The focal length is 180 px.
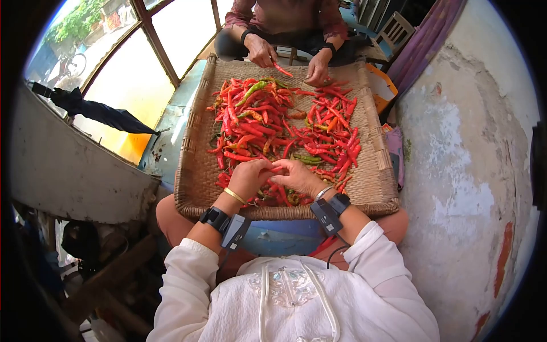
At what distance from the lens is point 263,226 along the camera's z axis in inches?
30.10

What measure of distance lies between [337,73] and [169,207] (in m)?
0.742

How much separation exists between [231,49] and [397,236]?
33.78 inches

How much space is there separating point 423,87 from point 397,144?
1.097 ft

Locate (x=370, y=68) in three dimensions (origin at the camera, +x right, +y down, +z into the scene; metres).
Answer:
(0.504, -0.526, 0.743)

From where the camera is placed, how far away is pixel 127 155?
0.704m

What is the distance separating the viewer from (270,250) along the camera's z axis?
2.402 ft

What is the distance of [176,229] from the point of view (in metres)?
0.329

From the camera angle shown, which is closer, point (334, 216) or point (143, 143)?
point (334, 216)

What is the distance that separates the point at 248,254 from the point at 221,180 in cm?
21.9

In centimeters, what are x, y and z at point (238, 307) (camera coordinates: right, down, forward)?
(-5.4, 19.7, 18.0)

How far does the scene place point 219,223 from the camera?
30.6cm

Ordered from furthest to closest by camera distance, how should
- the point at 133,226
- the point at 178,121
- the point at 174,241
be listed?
1. the point at 178,121
2. the point at 133,226
3. the point at 174,241

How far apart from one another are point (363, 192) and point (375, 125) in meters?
0.217

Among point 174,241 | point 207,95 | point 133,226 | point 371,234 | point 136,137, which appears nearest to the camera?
point 371,234

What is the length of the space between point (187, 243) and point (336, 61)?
0.831 m

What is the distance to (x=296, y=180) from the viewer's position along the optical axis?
0.364m

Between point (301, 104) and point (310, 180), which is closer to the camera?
point (310, 180)

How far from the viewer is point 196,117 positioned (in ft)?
1.510

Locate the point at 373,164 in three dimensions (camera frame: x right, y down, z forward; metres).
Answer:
(0.289, -0.006, 0.472)

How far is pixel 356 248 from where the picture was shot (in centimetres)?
28.2

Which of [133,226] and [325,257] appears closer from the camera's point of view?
[325,257]

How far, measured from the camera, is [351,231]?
30.1 centimetres
